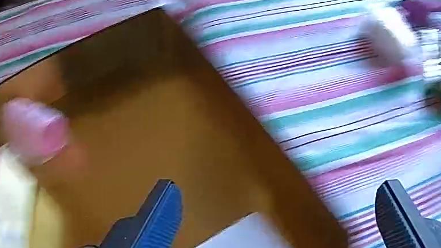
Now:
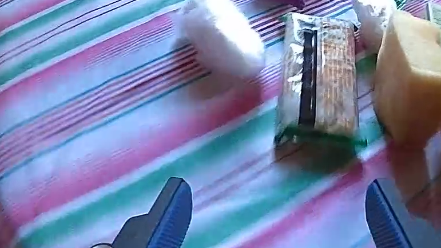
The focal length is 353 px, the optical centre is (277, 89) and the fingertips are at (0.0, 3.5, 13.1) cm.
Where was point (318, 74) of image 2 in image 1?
out of view
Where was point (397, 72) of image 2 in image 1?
out of view
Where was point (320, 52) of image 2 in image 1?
out of view
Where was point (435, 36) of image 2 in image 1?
out of view
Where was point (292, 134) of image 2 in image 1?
[434, 92]
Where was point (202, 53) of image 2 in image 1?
[375, 43]
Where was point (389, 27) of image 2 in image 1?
out of view
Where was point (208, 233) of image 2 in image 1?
[382, 137]
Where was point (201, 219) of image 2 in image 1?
[378, 129]
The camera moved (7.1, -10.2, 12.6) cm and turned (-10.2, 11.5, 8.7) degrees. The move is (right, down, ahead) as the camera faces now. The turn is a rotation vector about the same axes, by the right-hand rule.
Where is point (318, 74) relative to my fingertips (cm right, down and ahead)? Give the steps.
Same point in image 1: out of view, so can't triangulate
Estimated depth: about 22.8 cm
Right of the camera = (x - centre x) * depth / focal length = (318 - 277) * 22.8 / 353 = 2.6 cm
Down from the camera = (y - centre y) * depth / focal length = (74 - 89) * 22.8 / 353 = -1.0 cm
From the fingertips = (right, down, depth) - fingertips = (2.6, -1.0, 22.8) - (0.0, 3.5, 13.1) = (2.6, -4.5, 9.7) cm
If I closed now, would that point be between the fingertips? no
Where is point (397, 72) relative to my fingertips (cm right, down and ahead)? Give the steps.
Same point in image 1: out of view, so can't triangulate
Estimated depth: about 19.4 cm
Right of the camera: about 6.9 cm
Down from the camera: about -1.0 cm
From the fingertips = (right, down, depth) - fingertips = (6.9, -1.0, 19.4) - (0.0, 3.5, 13.1) = (6.9, -4.5, 6.3) cm
If I closed now, would that point be between the fingertips? no
